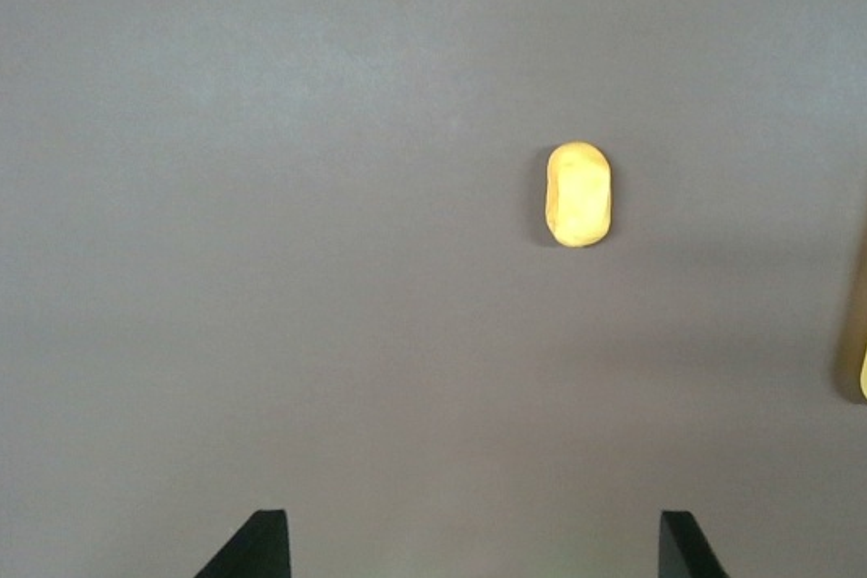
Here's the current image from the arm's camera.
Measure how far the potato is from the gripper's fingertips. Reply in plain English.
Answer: The potato lies roughly 42.6 centimeters from the fingertips.
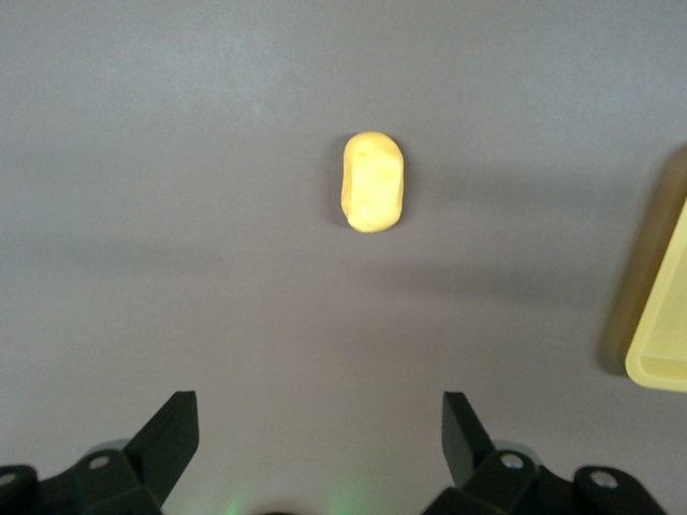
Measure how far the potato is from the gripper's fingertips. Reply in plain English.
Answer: The potato lies roughly 24.0 centimeters from the fingertips.
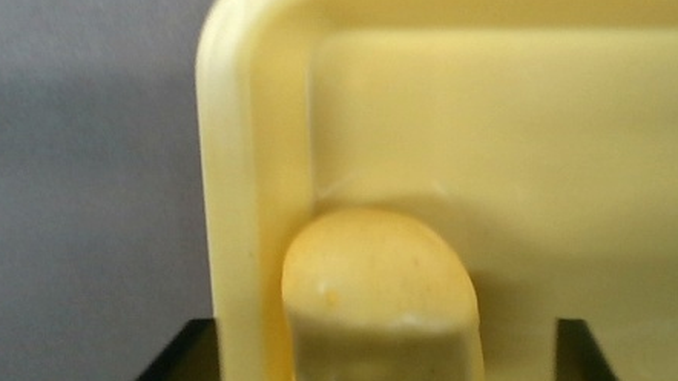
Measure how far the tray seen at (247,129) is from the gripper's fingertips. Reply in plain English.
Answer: The tray lies roughly 7.9 centimeters from the fingertips.
